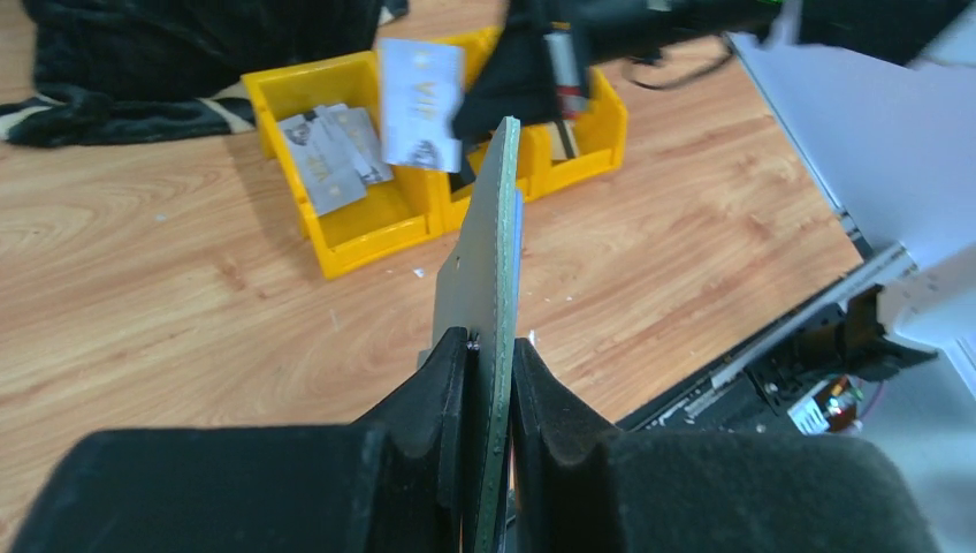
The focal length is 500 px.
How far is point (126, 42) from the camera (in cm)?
39.4
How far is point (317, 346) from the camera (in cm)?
44.4
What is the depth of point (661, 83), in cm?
69.9
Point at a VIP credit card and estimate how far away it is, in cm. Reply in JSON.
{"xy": [421, 66], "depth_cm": 32.7}
